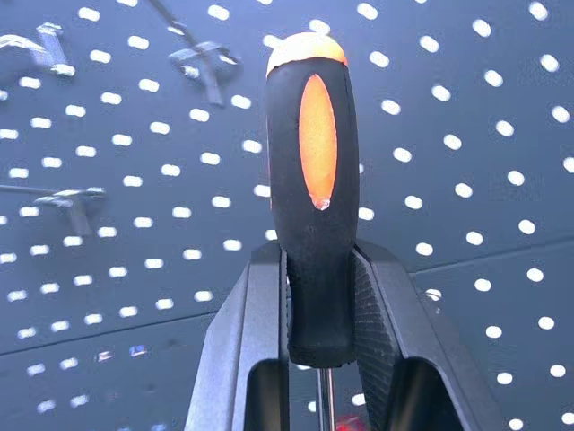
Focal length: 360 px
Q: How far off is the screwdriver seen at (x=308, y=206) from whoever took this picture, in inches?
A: Roughly 3.3 in.
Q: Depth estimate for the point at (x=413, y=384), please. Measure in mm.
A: Roughly 61 mm.
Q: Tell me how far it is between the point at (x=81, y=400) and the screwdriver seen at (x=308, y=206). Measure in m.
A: Roughly 0.214 m.
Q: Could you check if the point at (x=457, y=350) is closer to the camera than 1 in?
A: No.
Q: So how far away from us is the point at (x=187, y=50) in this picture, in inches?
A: Roughly 7.1 in.
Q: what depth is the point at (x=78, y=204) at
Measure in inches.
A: Roughly 7.7 in.
